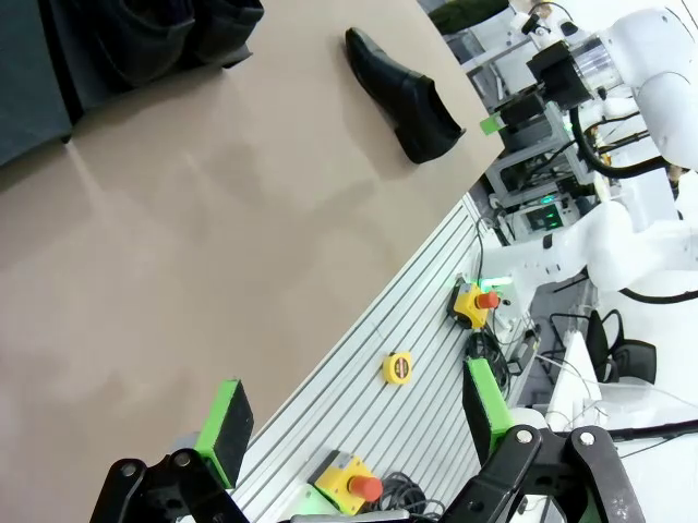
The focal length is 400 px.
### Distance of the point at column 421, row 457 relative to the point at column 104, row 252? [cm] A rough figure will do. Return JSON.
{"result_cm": 68}

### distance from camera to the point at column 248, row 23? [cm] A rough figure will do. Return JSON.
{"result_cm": 31}

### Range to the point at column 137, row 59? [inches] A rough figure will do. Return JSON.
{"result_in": 10}

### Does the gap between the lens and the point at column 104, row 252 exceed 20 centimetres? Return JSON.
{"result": true}

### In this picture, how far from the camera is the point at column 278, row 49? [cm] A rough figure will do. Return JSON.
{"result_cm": 52}

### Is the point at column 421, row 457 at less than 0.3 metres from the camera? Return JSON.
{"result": false}

